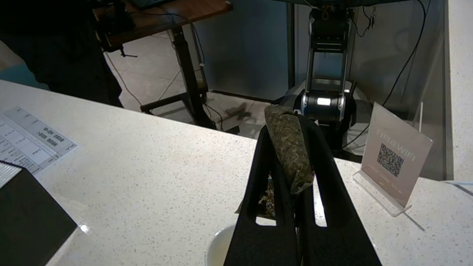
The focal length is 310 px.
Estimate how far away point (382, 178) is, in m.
0.499
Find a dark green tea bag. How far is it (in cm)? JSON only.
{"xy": [288, 152], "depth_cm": 10.3}
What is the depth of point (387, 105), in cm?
173.7
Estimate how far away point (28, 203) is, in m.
0.433
